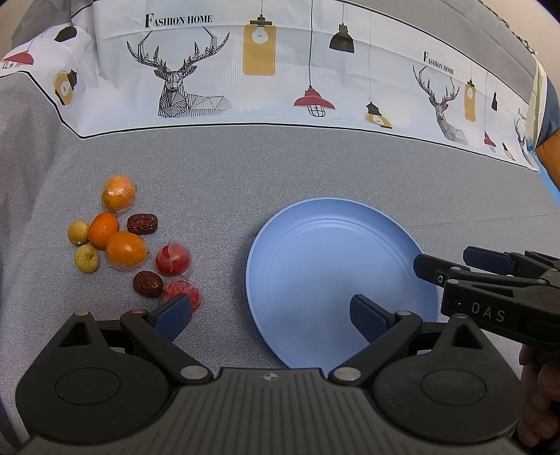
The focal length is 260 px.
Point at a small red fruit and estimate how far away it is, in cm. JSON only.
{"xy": [174, 259], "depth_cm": 21.1}
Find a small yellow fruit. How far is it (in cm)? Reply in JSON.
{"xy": [86, 258], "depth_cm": 19.9}
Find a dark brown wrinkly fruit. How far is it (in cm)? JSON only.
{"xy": [148, 285], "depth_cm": 20.3}
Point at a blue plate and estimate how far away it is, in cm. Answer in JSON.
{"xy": [321, 251], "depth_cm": 26.4}
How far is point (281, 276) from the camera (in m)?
0.24
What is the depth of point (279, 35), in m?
0.39
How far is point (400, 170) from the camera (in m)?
0.38
